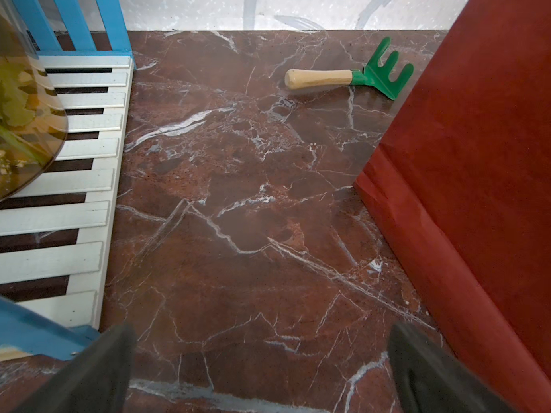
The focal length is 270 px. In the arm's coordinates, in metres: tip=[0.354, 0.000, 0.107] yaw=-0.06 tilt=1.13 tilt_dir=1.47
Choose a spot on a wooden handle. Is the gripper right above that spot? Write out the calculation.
Wooden handle: at (300, 78)
Where the gripper would land: (246, 368)
Gap right in the picture ≈ 0.054 m
Gap up in the picture ≈ 0.270 m
Picture right, in the arm's axes = (cos(yaw), sin(yaw)) = (cos(-0.06), sin(-0.06)) = (0.998, -0.060)
Picture up, in the arm's axes = (-sin(yaw), cos(yaw)) = (0.060, 0.998)
Move = gap right × picture right + gap up × picture up = 0.054 × (0.998, -0.060) + 0.270 × (0.060, 0.998) = (0.070, 0.266) m
New position = tip + move = (0.354, 0.000) + (0.070, 0.266) = (0.424, 0.266) m
Distance to move = √(0.070² + 0.266²) = 0.275 m
Lined up (within 0.02 m)? 0.275 ≥ 0.02, so no
